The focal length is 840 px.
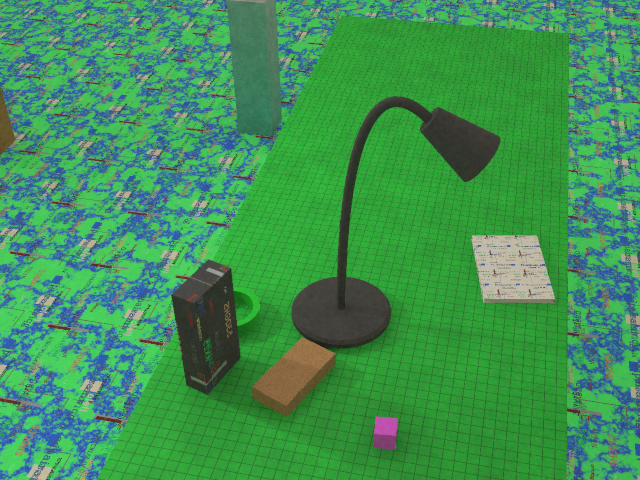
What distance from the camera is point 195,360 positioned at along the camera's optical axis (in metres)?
1.197

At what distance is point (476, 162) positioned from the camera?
1090mm

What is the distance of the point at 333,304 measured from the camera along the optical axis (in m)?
1.357

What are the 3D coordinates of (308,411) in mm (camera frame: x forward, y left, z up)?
(1205, 17, -247)

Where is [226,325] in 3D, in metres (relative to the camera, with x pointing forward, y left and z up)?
(1.218, 0.136, -0.124)

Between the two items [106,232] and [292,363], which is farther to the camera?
[106,232]

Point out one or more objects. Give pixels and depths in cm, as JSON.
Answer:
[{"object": "box", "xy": [293, 376], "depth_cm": 122.4}, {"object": "book", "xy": [511, 269], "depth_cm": 143.1}]

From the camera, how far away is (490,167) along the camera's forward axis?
1.699 m

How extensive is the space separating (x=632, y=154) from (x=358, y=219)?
220.6cm

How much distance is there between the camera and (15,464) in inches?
88.21

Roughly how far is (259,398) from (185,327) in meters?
0.156

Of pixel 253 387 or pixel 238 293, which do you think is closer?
pixel 253 387

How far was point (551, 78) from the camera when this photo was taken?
1.998 m

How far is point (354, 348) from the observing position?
130.3cm

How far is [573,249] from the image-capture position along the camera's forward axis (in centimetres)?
292.0

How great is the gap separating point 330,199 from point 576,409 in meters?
1.159

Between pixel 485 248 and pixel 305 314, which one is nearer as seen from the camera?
pixel 305 314

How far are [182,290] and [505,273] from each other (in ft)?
1.892
